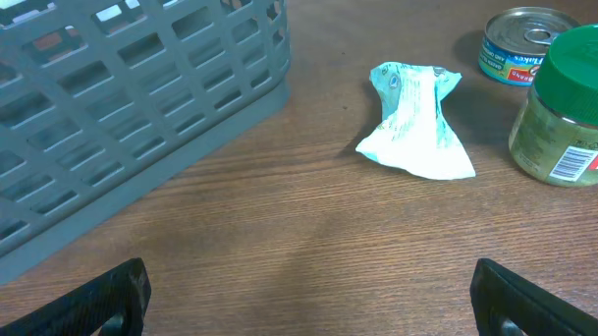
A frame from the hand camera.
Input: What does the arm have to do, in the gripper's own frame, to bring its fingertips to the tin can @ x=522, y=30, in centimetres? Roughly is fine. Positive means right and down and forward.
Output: [19, -6, 24]
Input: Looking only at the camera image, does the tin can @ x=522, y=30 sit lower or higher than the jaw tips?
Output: Higher
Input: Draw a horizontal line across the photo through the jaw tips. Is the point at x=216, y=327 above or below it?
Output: Below
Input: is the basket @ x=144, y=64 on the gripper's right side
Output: No
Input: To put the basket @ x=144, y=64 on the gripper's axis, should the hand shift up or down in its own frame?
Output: up
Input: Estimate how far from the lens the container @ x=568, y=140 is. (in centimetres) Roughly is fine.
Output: 19
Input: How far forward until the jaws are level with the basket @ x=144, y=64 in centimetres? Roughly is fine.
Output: 14
